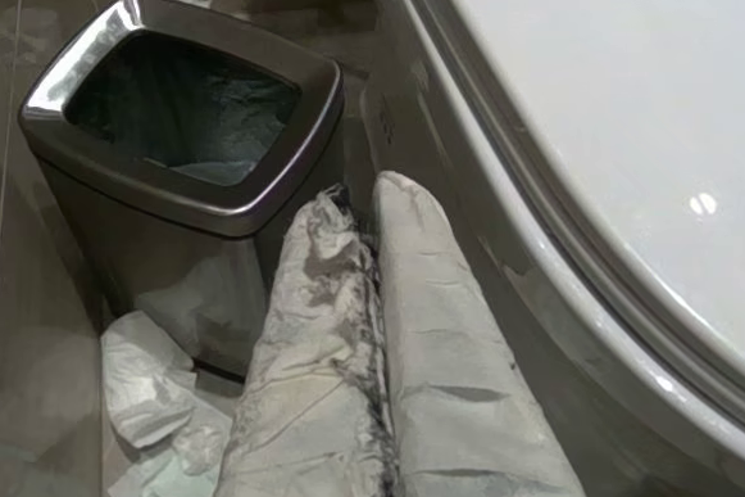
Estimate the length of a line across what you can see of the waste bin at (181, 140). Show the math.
Physical size ≈ 29.4 cm
Endpoints: (106, 295), (239, 21)
Size in the image = √((239 − 106)² + (295 − 21)²) = 305 px
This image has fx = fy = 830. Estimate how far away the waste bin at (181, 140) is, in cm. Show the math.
Depth = focal length × physical size / size in the image = 830 × 29.4 / 305 = 80.0 cm
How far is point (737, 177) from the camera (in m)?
0.390
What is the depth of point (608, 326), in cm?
39.0
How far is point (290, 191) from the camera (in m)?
0.626
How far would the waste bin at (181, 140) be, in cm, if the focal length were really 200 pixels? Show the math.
Depth = focal length × physical size / size in the image = 200 × 29.4 / 305 = 19.3 cm
